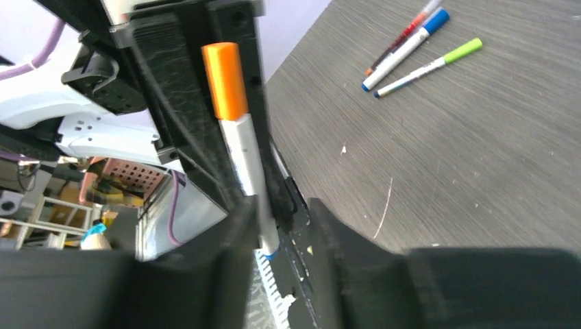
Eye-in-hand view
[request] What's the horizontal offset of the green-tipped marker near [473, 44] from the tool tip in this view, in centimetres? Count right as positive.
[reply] 22.6
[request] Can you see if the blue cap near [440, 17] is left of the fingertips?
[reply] no
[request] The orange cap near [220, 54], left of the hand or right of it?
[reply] left
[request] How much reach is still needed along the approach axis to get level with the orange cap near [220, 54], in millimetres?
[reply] 25
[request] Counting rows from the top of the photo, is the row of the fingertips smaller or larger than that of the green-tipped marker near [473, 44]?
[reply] larger
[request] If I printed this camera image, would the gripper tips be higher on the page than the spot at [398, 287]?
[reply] yes
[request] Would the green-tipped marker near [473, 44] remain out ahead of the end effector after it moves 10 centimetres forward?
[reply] yes
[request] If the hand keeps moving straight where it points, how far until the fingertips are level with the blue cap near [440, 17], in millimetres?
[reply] 322
